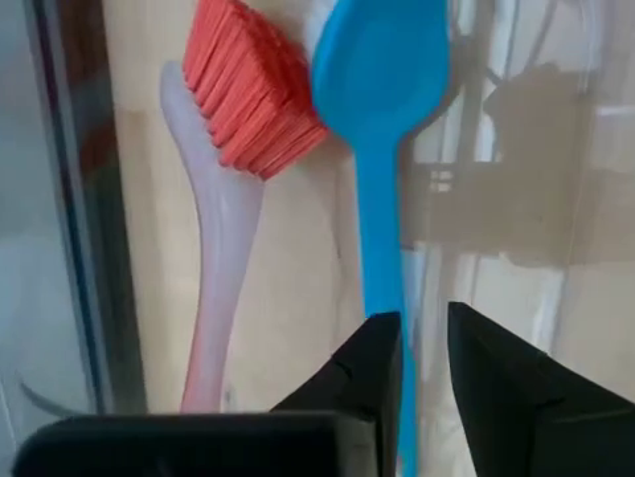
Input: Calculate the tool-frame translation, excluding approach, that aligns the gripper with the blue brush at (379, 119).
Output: Shift 1.0 centimeters to the left and 4.6 centimeters up.
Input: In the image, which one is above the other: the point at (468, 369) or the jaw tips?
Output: The jaw tips appear above the point at (468, 369) in the image.
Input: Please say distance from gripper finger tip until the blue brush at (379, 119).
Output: It's 6.0 centimeters.
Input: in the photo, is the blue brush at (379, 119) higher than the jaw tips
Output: Yes.
